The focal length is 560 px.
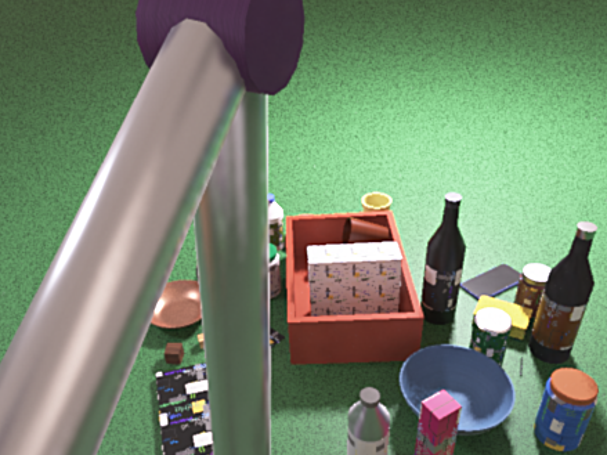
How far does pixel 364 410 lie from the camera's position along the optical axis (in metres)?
0.872

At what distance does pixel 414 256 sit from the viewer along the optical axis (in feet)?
4.758

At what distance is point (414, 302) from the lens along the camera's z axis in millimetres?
1130

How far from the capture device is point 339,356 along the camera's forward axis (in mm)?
1149

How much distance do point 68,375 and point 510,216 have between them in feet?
4.747

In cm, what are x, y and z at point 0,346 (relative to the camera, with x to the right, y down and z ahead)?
(-69.2, 27.2, 122.2)

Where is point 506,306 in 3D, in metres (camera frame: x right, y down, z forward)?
(0.430, 0.169, 1.231)

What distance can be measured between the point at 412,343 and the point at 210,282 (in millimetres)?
651

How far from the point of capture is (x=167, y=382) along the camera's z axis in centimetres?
110.7

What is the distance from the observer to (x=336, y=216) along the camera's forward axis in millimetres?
1398

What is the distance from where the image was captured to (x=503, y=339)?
1.071m

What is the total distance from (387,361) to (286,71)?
2.594ft

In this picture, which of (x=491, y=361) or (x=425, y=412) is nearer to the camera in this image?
(x=425, y=412)

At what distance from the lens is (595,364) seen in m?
1.143

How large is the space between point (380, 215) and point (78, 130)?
1.421m
